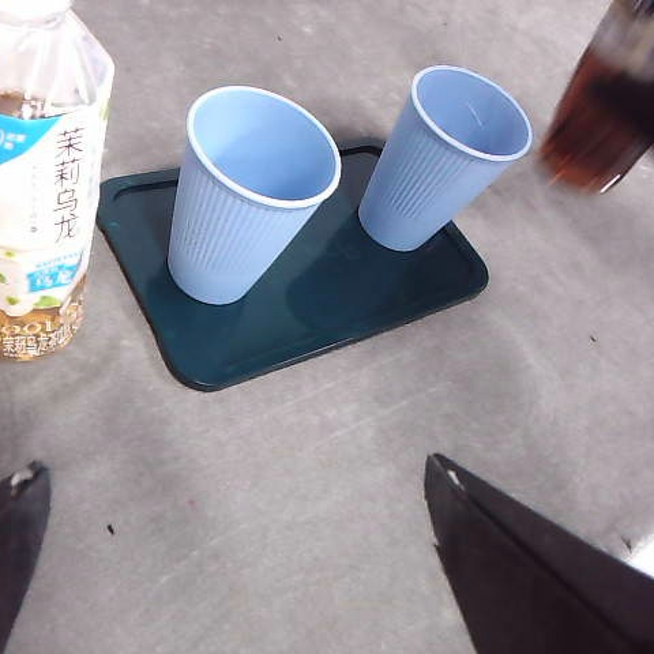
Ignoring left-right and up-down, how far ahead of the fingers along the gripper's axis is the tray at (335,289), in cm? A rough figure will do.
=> 30
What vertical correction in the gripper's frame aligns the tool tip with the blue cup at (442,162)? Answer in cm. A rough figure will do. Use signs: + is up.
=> 3
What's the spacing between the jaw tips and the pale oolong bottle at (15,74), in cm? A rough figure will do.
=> 15
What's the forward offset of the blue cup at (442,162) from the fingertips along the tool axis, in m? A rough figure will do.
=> 0.29
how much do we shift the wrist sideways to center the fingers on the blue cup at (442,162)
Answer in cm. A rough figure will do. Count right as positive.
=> 12
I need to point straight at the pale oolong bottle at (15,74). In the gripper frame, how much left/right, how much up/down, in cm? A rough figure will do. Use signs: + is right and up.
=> (-7, 8)
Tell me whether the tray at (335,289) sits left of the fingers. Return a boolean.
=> False
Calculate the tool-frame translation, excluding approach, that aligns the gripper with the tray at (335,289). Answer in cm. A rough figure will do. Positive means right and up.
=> (6, -5)
